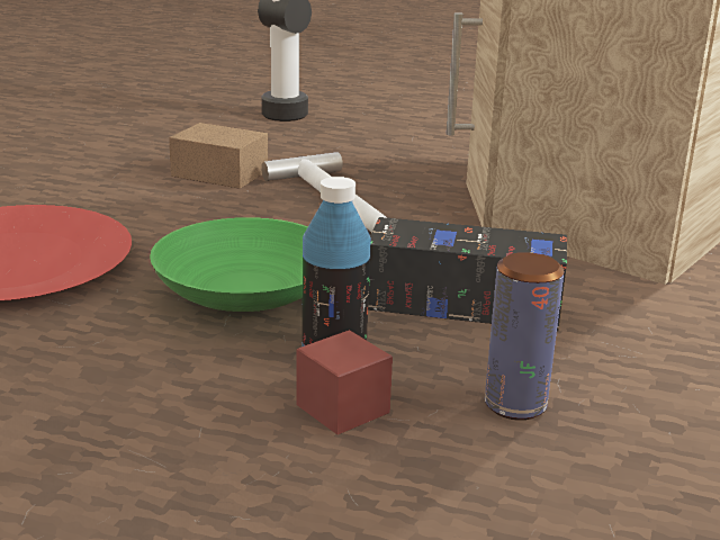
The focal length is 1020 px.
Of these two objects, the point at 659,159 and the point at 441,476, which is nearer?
the point at 441,476

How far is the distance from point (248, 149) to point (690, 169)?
568 millimetres

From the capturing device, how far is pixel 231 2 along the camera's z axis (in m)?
2.598

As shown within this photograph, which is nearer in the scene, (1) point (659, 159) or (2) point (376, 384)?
(2) point (376, 384)

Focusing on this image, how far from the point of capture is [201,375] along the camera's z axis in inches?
35.72

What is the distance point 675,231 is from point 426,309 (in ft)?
0.944

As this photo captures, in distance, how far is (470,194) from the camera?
1.338 m

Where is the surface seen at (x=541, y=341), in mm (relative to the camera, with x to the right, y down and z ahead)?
(146, 58, 824)

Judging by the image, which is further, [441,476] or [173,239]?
[173,239]

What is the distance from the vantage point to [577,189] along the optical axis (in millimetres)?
1140

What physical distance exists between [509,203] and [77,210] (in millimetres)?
516

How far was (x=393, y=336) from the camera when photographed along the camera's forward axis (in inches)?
38.76

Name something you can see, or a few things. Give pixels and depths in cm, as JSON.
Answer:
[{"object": "box", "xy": [218, 154], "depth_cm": 134.0}, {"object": "block", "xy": [343, 381], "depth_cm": 80.9}, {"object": "bowl", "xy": [233, 263], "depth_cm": 111.1}]

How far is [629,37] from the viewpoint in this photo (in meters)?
1.049

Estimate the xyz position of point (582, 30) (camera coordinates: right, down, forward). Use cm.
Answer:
(23.3, -25.1, 107.7)

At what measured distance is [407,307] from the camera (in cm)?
102.5

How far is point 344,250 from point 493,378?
166 mm

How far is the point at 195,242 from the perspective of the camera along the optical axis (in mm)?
1107
